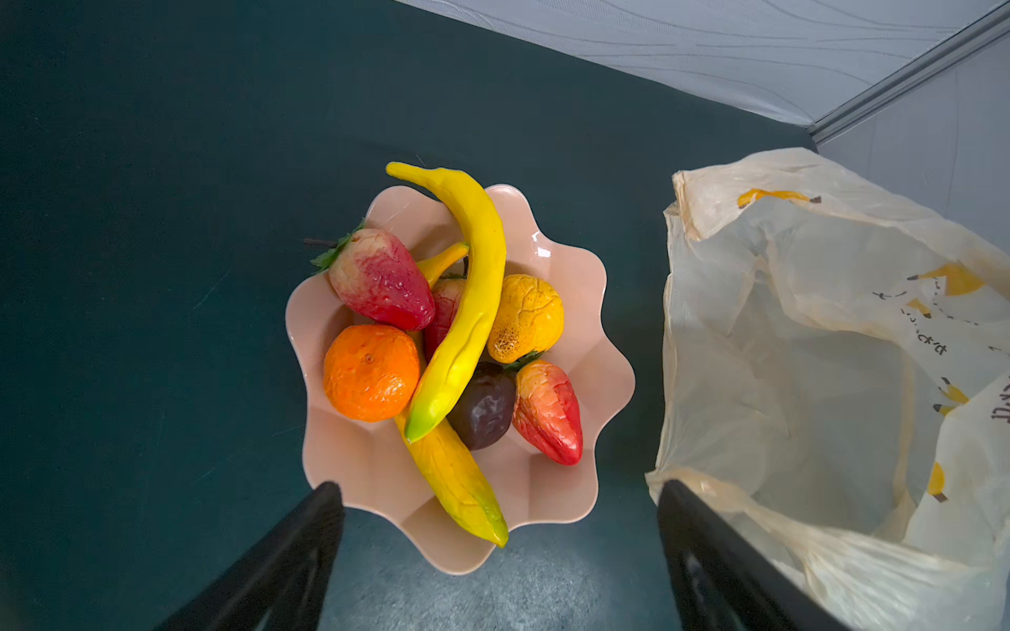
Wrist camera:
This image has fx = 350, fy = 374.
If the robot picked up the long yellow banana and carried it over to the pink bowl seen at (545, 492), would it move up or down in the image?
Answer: down
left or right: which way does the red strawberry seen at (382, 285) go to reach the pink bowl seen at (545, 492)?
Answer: right
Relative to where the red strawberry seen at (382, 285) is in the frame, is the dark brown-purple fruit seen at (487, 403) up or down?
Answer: down
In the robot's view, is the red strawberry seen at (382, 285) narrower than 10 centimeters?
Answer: yes
